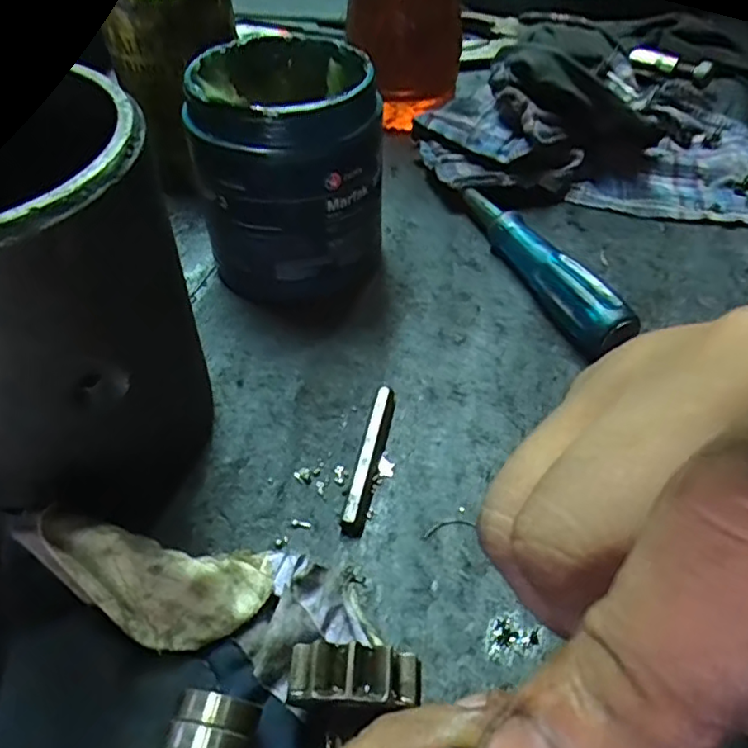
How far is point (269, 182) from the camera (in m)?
0.267
